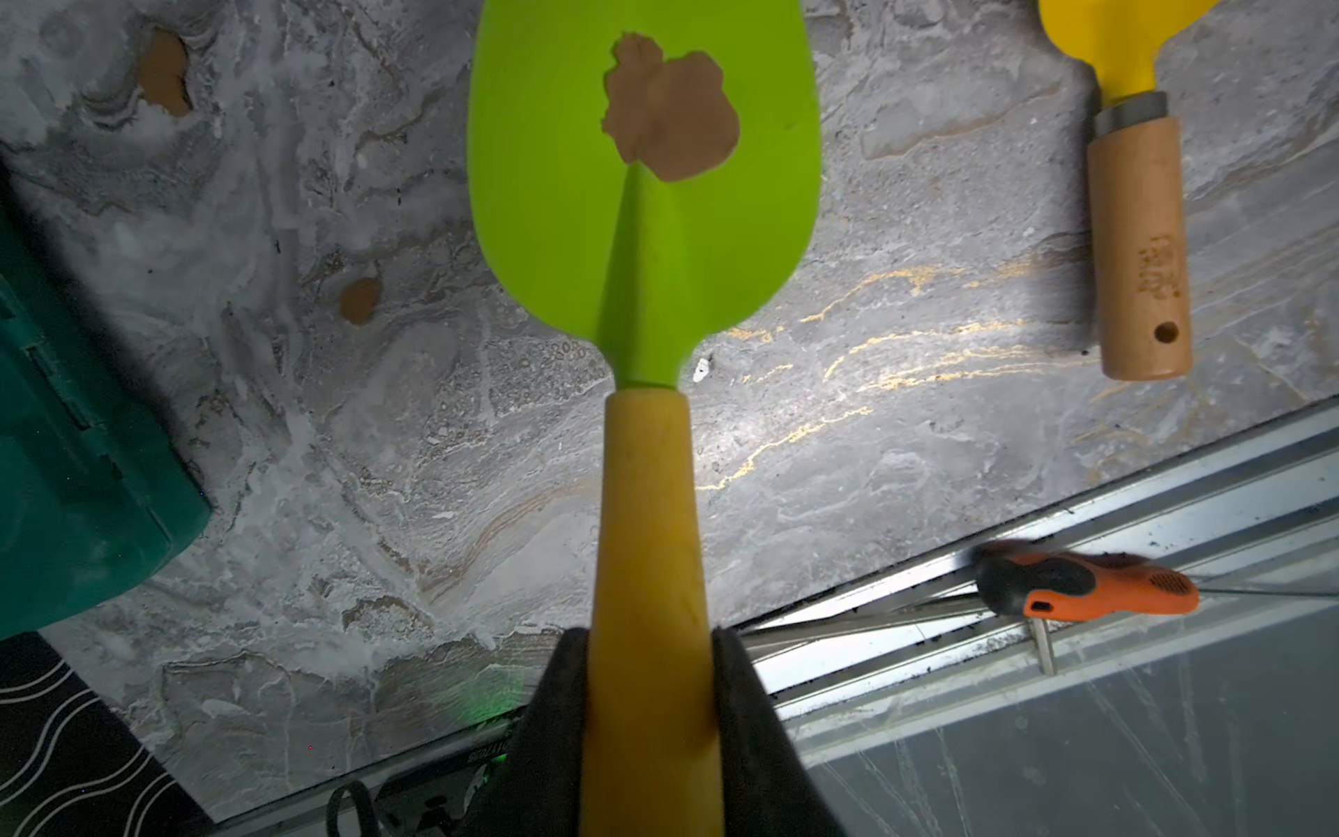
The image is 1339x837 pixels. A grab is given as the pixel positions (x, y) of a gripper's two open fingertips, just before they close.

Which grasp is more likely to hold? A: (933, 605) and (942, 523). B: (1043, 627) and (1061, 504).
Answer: B

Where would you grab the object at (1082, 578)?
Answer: [[1029, 495], [1112, 637]]

